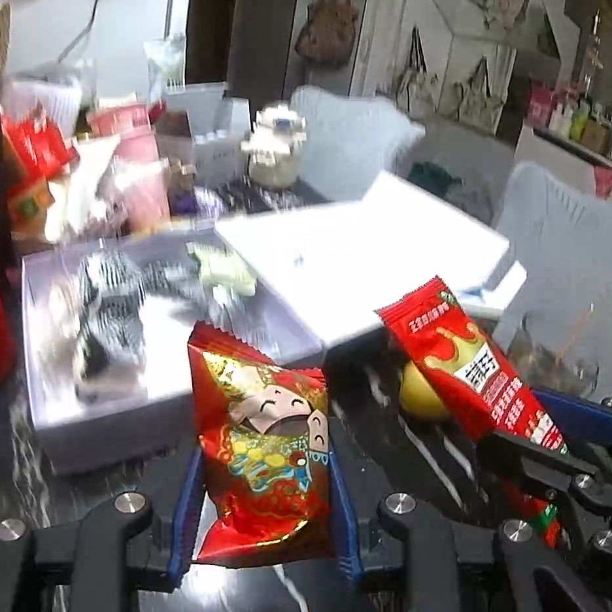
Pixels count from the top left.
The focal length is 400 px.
Determine whether the small red snack packet located at (260,412) is narrower than 50 millimeters. Write 1 for yes and 0 for no.

1

The small red snack packet located at (260,412) — depth in millimeters? Digits only.

98

